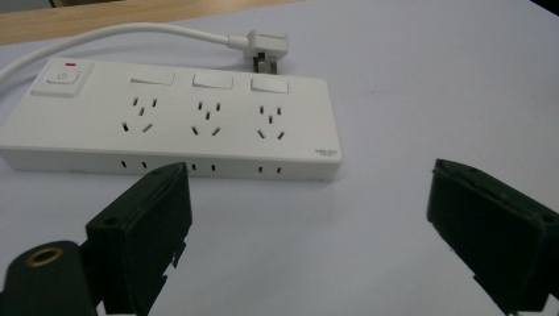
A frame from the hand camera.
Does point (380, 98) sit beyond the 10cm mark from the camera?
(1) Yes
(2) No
1
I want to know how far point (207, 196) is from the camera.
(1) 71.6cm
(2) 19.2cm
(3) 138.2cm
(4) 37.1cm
2
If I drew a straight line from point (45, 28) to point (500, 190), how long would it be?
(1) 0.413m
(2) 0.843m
1
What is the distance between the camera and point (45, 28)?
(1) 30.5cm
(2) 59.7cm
1
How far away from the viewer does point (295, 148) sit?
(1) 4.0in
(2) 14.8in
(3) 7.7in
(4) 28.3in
3
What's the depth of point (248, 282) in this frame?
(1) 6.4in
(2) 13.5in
1
